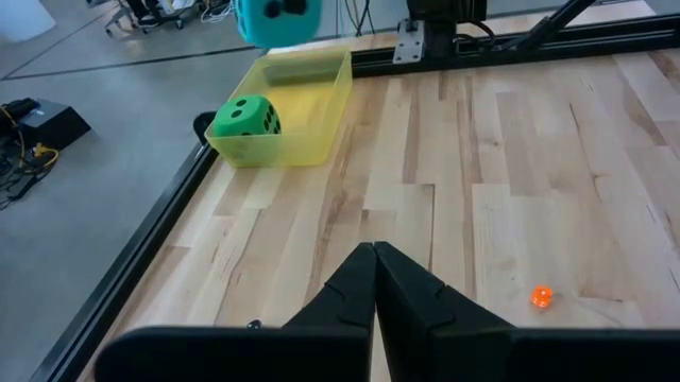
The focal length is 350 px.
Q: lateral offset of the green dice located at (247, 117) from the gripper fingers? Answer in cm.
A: Probably 14.8 cm to the left.
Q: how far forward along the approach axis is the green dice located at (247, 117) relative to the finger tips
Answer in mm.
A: 402 mm or so.
